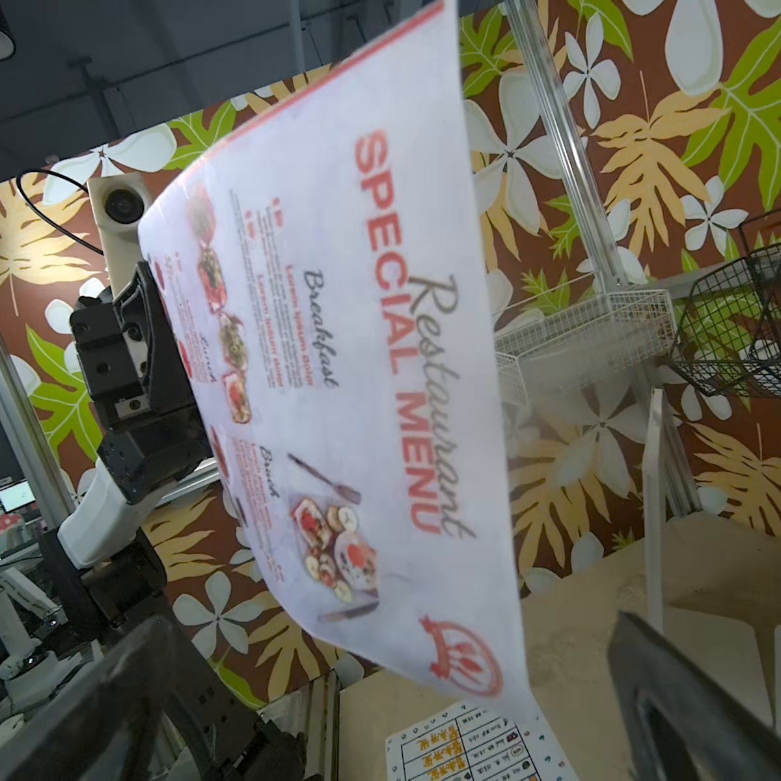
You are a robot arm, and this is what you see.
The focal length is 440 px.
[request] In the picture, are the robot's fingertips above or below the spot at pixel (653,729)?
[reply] In the picture, the robot's fingertips are above the spot at pixel (653,729).
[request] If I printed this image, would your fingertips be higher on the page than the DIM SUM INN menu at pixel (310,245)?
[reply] No.
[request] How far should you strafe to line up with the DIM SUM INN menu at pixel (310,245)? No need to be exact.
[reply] From here, 2 cm to the left.
